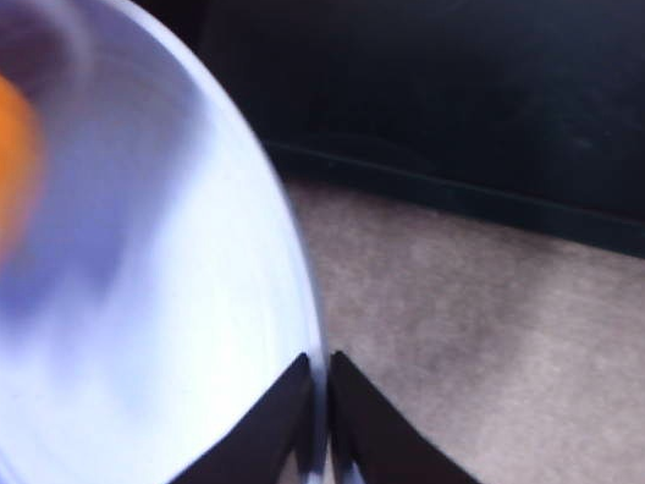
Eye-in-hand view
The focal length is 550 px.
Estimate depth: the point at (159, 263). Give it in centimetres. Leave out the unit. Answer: 14.7
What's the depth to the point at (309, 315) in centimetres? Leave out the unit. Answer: 10.8
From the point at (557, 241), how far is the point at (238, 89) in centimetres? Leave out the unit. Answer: 14.1
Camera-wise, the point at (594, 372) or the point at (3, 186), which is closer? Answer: point at (3, 186)
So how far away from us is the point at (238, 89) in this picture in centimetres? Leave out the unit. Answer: 23.6
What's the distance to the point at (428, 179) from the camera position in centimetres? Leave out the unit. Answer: 19.7
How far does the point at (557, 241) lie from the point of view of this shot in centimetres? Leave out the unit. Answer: 18.3
